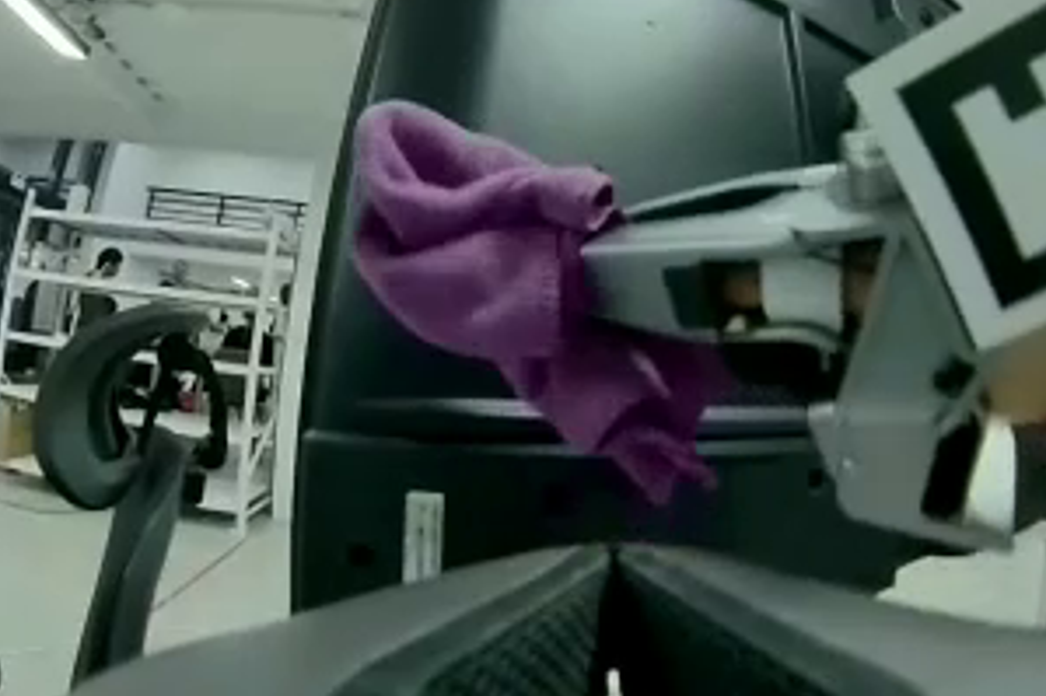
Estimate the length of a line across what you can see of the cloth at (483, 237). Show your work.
Actual size ≈ 15.5 cm
Endpoints: (355, 147), (710, 397)
Apparent size = √((710 - 355)² + (397 - 147)²) = 434 px
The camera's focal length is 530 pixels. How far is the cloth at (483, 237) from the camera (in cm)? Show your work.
Distance = focal length · actual size / apparent size = 530 · 15.5 / 434 = 18.9 cm
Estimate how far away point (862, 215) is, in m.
0.124
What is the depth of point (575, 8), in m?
0.301
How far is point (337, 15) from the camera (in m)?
2.620
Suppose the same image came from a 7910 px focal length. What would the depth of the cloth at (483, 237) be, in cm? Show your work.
Distance = focal length · actual size / apparent size = 7910 · 15.5 / 434 = 282.5 cm
